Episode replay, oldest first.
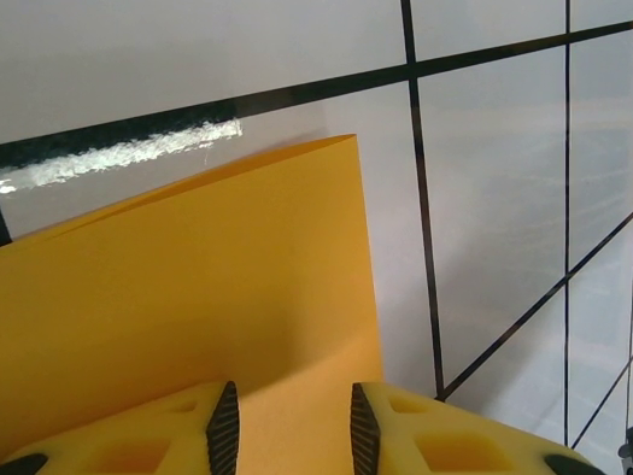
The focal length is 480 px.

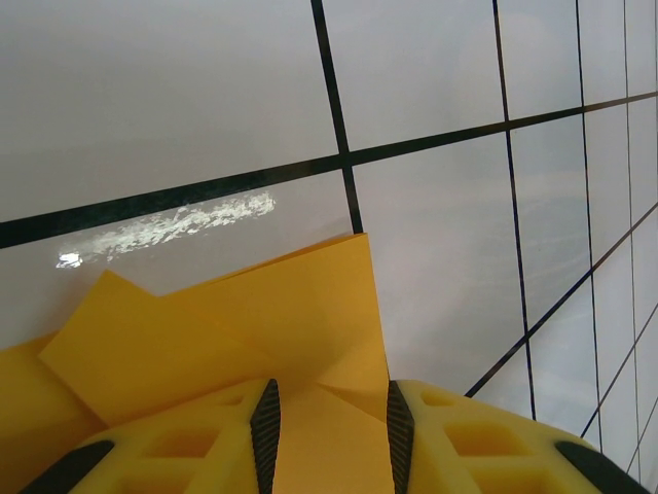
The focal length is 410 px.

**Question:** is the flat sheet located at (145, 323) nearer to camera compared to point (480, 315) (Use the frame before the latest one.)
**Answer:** Yes.

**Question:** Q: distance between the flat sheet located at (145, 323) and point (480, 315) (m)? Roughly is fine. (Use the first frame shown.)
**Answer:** Roughly 0.12 meters.

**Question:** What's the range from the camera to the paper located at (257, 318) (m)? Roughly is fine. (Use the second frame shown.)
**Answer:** I'd estimate 0.09 meters.

